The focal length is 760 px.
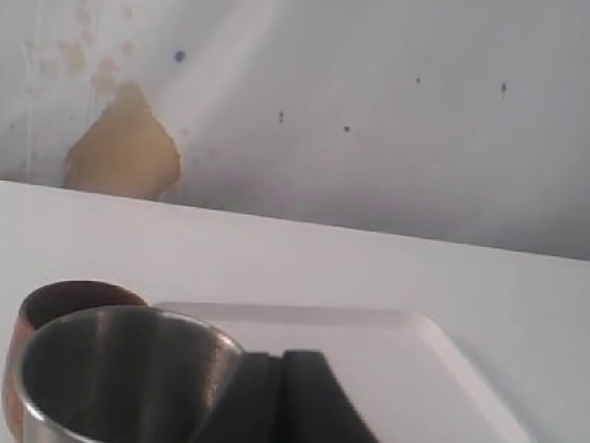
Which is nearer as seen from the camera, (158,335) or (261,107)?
(158,335)

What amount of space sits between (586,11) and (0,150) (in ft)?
1.996

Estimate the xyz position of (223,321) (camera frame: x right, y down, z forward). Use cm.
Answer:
(-5.4, 7.6, 57.4)

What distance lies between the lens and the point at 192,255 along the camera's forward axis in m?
0.677

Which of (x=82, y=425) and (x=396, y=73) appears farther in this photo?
(x=396, y=73)

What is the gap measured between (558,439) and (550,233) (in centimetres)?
40.6

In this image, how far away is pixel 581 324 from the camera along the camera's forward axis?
701 mm

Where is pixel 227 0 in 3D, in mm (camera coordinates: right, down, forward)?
(-65, -213, 725)

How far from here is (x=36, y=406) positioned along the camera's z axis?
0.261 meters

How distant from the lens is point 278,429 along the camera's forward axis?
9.5cm

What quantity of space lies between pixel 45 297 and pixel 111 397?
0.104 metres

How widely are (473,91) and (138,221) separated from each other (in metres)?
0.368

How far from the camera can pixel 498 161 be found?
2.738 feet

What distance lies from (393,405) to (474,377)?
0.073m

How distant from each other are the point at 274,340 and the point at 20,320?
0.216 meters

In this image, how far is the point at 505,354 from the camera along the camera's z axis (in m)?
0.618

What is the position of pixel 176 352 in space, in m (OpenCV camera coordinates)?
(-0.052, 0.057, 0.333)

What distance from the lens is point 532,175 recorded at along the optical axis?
2.779ft

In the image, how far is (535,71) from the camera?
790 millimetres

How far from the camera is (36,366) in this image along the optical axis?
29.9 centimetres
